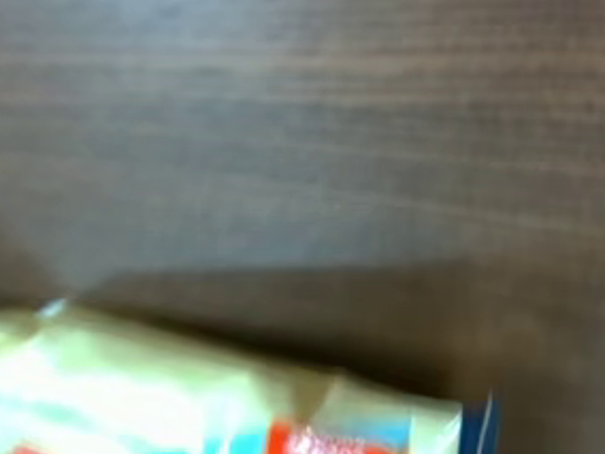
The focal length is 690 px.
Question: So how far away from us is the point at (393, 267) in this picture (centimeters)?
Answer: about 16 cm

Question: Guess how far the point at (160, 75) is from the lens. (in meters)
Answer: about 0.17 m

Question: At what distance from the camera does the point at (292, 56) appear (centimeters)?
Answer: about 15 cm

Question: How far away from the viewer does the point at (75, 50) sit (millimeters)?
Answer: about 178 mm

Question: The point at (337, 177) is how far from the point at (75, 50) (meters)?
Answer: about 0.08 m

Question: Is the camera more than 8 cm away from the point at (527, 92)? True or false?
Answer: true

